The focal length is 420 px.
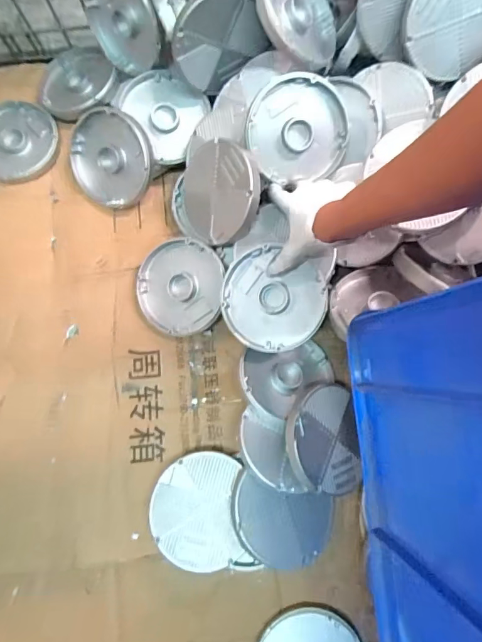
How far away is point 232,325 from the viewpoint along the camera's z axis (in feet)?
1.90

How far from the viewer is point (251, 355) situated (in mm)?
593

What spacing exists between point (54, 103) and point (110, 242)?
258 mm

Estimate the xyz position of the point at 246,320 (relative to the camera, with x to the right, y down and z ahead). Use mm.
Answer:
(8, -2, 576)

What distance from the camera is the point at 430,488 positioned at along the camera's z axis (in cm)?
30.0

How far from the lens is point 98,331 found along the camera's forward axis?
0.65 m

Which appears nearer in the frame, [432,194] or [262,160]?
[432,194]

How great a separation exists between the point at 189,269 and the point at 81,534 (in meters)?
0.39

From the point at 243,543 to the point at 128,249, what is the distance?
447 mm

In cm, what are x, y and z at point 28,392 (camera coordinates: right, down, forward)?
(-30.6, 10.2, 63.2)

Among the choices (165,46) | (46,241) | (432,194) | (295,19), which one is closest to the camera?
(432,194)

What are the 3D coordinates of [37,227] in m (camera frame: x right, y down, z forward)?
(-0.323, -0.149, 0.693)

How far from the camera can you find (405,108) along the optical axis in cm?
57.2

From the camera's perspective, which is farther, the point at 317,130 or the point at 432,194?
the point at 317,130

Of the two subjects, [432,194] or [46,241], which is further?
[46,241]

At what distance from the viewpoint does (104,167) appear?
65.3 centimetres

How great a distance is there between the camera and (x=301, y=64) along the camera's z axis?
22.23 inches

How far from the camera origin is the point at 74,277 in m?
0.67

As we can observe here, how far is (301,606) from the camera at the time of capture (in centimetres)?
55.5

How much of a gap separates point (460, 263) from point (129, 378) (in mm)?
491

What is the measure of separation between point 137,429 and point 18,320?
0.24m

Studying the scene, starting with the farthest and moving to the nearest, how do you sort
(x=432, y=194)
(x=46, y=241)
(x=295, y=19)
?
(x=46, y=241), (x=295, y=19), (x=432, y=194)

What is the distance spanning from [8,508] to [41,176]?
1.624 feet
